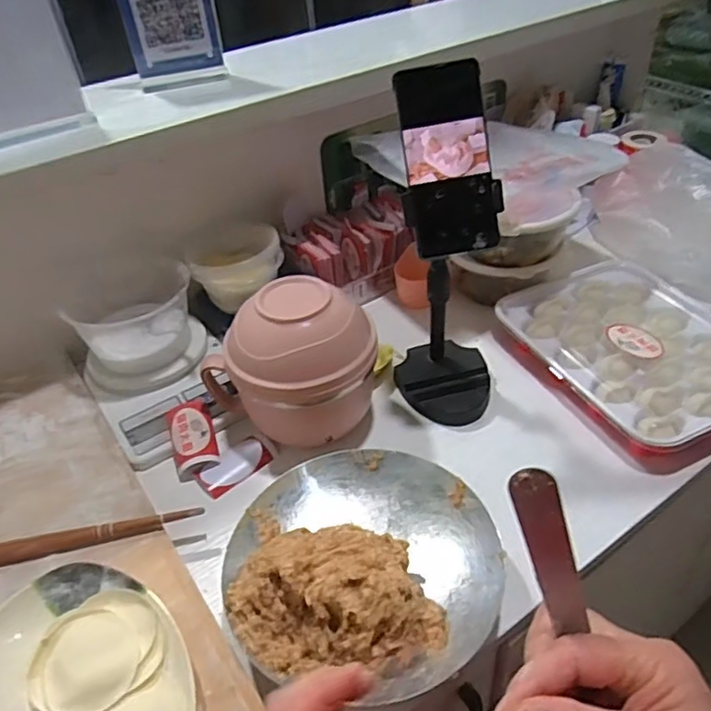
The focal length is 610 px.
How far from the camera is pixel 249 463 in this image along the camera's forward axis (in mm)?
635

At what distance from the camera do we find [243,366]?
1.895 feet

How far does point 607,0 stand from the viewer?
0.92 meters

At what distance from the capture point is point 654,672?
260mm

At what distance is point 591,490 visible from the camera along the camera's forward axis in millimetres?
570

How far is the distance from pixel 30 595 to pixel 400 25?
0.85 meters

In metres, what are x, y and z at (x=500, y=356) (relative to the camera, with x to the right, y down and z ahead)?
(0.173, 0.002, 0.725)

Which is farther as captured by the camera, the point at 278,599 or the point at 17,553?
the point at 17,553

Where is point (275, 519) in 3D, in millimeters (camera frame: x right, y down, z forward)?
(-72, 147, 543)

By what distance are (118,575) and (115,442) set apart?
181 mm

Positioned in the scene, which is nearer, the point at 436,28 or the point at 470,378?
the point at 470,378

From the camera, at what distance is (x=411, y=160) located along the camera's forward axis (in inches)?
20.78

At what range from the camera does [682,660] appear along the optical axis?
26.6cm

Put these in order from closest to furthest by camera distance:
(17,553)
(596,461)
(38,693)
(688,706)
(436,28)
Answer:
(688,706)
(38,693)
(17,553)
(596,461)
(436,28)

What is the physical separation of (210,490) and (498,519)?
28.4 cm

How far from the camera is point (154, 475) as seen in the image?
0.64 meters

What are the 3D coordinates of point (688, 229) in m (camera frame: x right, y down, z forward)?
(0.423, -0.160, 0.773)

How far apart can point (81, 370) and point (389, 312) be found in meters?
0.39

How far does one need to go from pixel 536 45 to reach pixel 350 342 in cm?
64.4

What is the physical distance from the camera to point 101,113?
64.3 centimetres

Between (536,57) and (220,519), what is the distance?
837mm

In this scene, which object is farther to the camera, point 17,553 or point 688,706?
point 17,553

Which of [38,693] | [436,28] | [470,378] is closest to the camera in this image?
[38,693]
